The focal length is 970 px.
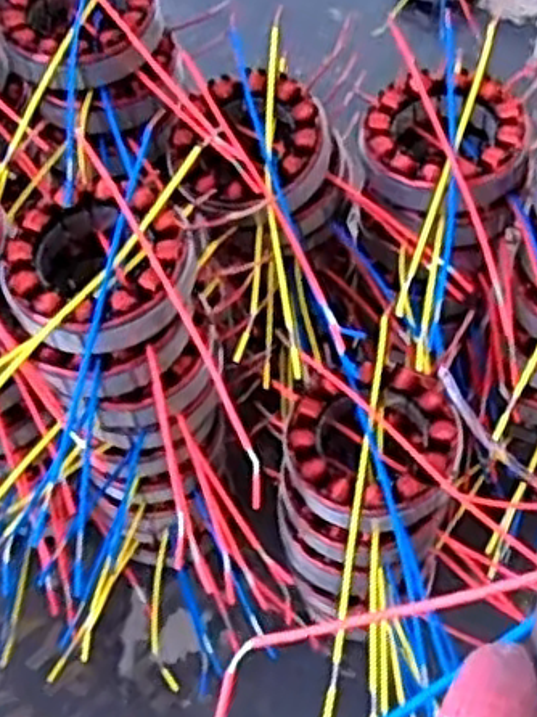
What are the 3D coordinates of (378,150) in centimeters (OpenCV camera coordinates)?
(5.8, -11.0, 51.1)

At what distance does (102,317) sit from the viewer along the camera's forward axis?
0.426 m

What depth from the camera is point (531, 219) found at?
1.627 feet

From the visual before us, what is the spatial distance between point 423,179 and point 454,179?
16 mm

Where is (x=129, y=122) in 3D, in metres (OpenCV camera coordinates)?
(-0.079, -0.133, 0.546)

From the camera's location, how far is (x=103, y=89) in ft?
1.716

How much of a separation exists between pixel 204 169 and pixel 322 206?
0.234ft

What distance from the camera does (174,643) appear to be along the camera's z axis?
622mm

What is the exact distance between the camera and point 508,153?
0.495 meters

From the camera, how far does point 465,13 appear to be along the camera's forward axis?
36.21 inches

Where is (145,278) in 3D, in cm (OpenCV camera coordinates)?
(-5.5, -3.6, 43.5)

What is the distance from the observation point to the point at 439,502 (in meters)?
0.486

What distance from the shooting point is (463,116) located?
0.529 metres

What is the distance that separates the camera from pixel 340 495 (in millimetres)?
472
